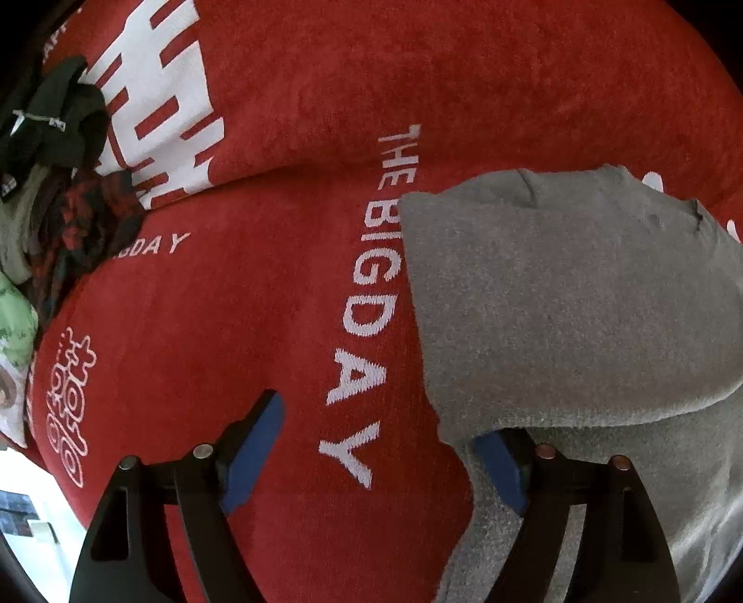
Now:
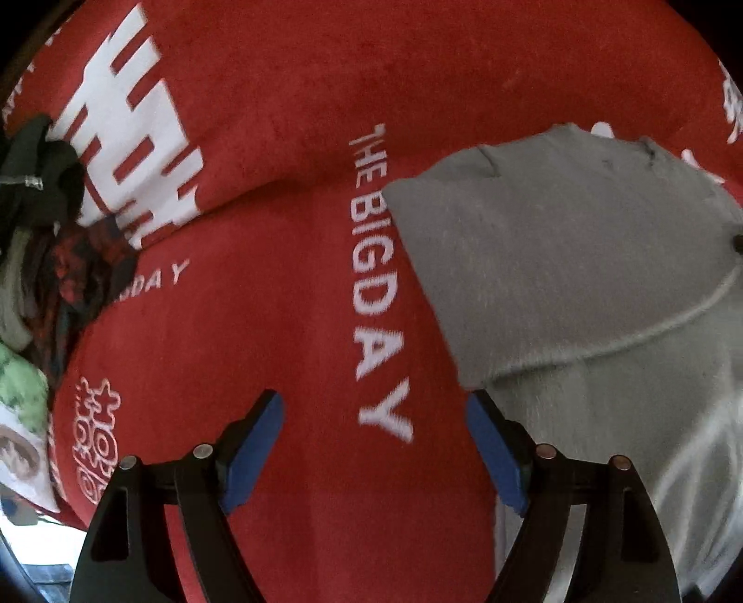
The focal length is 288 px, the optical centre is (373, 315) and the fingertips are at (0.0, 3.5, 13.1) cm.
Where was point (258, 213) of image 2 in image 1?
[269, 196]
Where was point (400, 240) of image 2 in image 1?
[405, 259]
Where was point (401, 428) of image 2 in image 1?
[360, 473]
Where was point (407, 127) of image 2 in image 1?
[446, 134]
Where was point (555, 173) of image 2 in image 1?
[593, 218]
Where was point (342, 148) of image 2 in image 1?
[371, 143]
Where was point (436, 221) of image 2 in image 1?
[444, 247]
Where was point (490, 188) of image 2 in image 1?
[515, 221]
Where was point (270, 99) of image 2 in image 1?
[304, 75]
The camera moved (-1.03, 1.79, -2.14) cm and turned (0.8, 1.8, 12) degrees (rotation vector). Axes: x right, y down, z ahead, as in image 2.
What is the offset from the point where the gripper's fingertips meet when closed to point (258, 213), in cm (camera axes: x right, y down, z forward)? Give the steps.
In image 1: (269, 196)
Lens distortion: too large to triangulate
Depth: about 26.9 cm
Right of the camera: about -11.9 cm
Down from the camera: about -10.6 cm
From the fingertips = (right, down, depth) - fingertips = (-11.9, -10.6, 26.9) - (0.0, 3.5, 13.1) = (-11.9, -14.1, 13.8) cm
Between the fingers? no
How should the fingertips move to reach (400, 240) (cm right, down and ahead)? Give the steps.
In image 1: (405, 259)
Lens distortion: too large to triangulate
Depth: about 21.6 cm
Right of the camera: about 2.1 cm
Down from the camera: about -5.9 cm
From the fingertips = (right, down, depth) - fingertips = (2.1, -5.9, 21.6) - (0.0, 3.5, 13.1) = (2.1, -9.4, 8.5) cm
Between the fingers? no
